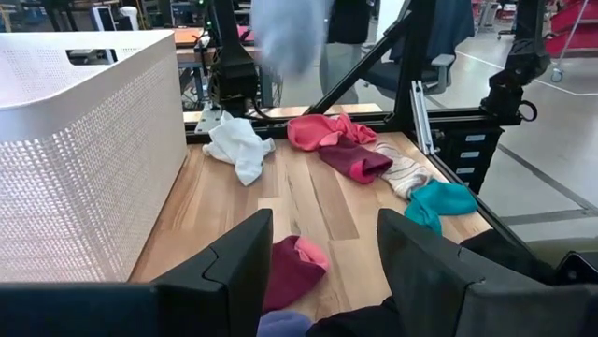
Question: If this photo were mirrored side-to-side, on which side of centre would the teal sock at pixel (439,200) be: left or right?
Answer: left

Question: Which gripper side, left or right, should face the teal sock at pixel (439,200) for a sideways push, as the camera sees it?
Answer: right

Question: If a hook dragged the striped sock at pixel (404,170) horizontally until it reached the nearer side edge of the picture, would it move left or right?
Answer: right

